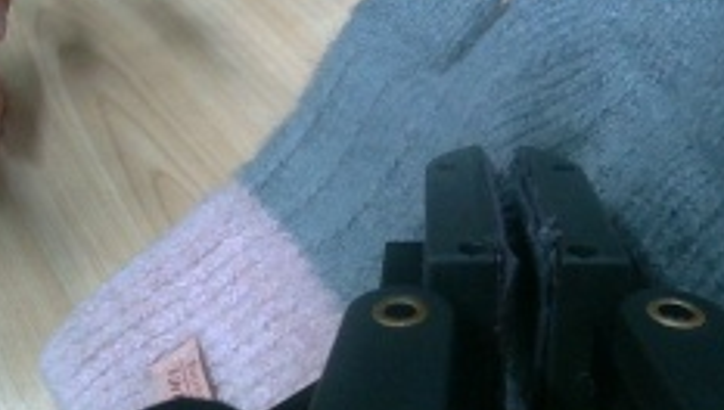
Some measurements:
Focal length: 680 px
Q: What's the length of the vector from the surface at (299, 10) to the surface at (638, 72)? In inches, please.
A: 7.9 in
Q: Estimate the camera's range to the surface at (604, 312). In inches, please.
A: 2.9 in
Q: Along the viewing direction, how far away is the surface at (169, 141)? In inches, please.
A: 10.5 in
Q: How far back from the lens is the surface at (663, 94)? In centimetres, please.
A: 10.6 cm
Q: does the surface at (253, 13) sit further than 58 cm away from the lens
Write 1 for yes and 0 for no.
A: 0
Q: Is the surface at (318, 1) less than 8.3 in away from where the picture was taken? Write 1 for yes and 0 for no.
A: 0
